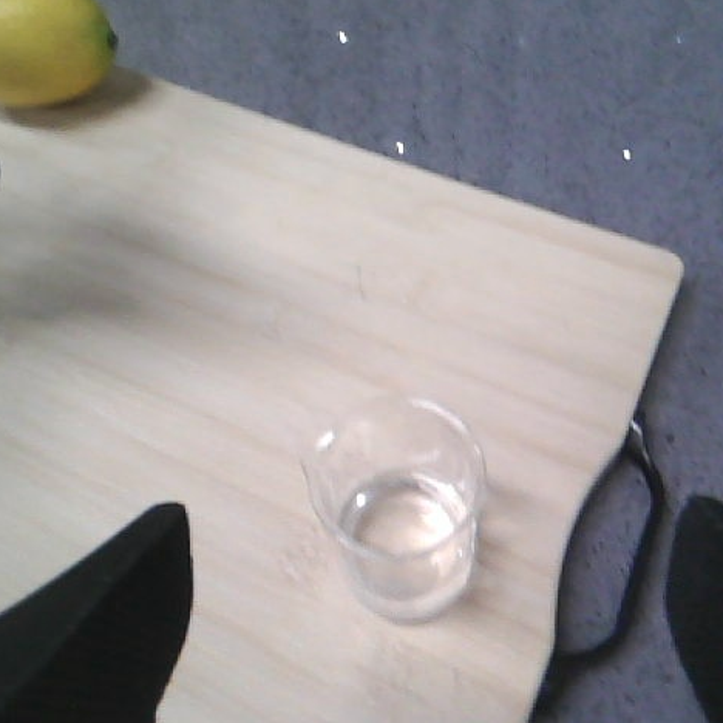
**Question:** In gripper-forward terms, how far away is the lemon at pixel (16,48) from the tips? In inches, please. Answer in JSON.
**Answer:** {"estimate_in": 10.8}

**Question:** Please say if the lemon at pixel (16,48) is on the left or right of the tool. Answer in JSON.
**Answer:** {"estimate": "left"}

